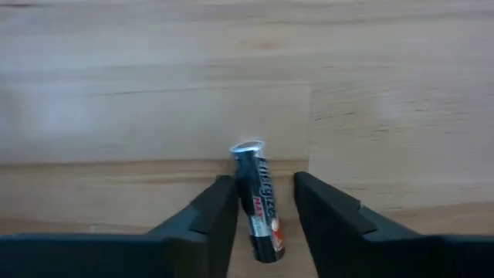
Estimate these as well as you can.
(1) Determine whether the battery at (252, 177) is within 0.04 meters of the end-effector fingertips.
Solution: Yep.
